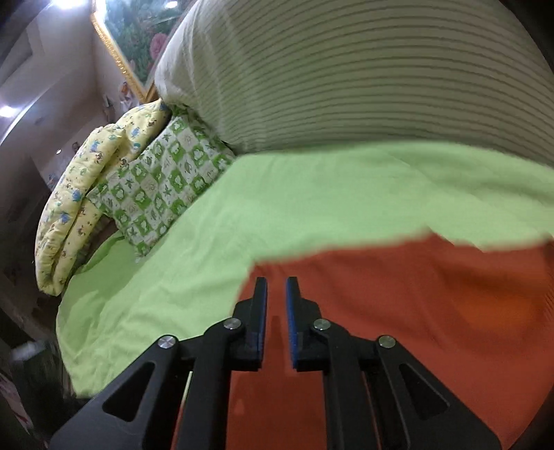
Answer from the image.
Q: the depth at the cloth at (432,311) in centimetres? Leave out the unit.
A: 11.1
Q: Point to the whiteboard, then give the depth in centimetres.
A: whiteboard not found
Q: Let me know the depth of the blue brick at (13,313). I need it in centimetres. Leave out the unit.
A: blue brick not visible
Q: camera-to-bedsheet at (277,207) minus camera-to-point (233,364) in centimetres? Leave out the unit.
A: 20.2
Q: Locate the striped cushion and estimate the distance from the camera (centimetres).
A: (364,69), 15.2 cm
Q: Is there a checked pillow in this image? True or false?
A: true
